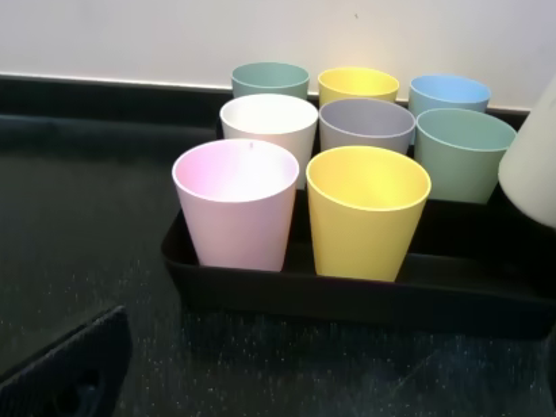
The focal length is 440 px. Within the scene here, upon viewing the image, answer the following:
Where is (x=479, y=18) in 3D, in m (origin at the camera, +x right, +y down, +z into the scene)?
(0.202, -0.190, 0.418)

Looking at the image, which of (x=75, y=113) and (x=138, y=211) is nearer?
(x=138, y=211)

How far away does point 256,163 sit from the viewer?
293 mm

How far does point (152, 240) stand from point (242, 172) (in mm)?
111

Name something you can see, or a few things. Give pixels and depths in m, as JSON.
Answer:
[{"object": "green cup", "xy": [460, 153], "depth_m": 0.301}, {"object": "black tray", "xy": [364, 301], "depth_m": 0.266}]

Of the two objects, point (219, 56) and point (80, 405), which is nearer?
point (80, 405)

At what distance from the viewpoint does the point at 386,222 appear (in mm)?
242

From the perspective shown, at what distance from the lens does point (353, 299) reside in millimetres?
267

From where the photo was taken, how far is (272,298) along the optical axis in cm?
27.6

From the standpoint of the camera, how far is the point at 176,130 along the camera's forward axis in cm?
52.0

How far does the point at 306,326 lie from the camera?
0.937 ft

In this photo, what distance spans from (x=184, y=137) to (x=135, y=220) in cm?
15.5

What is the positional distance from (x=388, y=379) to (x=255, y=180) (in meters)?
0.150

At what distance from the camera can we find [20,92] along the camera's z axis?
0.534 m

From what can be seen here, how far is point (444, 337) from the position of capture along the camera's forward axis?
0.906 feet

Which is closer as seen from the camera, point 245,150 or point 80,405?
point 80,405

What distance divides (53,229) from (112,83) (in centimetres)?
21.5

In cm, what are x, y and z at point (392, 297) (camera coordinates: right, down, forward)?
(7.0, 5.4, 26.1)
